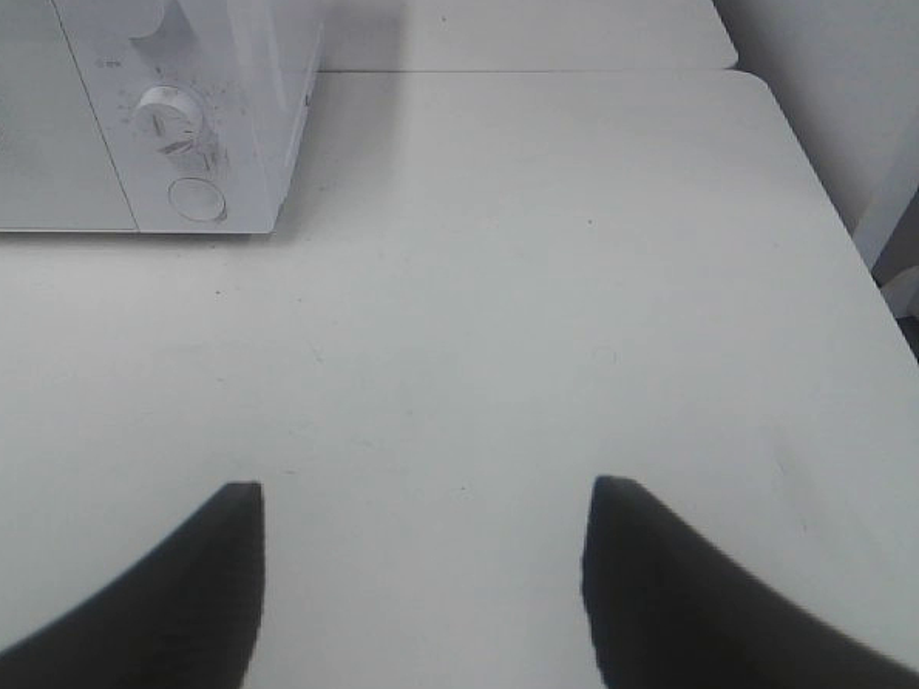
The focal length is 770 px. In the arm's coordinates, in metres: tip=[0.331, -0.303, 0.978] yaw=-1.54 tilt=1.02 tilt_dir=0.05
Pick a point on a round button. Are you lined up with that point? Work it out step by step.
Round button: pixel (196, 198)
Where the gripper would land, going straight down: below the image
Gap right in the image ≈ -0.148 m
Gap up in the image ≈ 0.333 m
Image right, in the arm's axes = (cos(yaw), sin(yaw)) = (cos(-1.54), sin(-1.54)) = (0.031, -1.000)
Image up, in the arm's axes = (-sin(yaw), cos(yaw)) = (1.000, 0.031)
Move = gap right × image right + gap up × image up = -0.148 × (0.031, -1.000) + 0.333 × (1.000, 0.031) = (0.328, 0.158) m
Target = tip + move = (0.331, -0.303) + (0.328, 0.158) = (0.659, -0.145) m
Distance to move = √(0.328² + 0.158²) = 0.364 m
Lined up (within 0.02 m)? 0.364 ≥ 0.02, so no
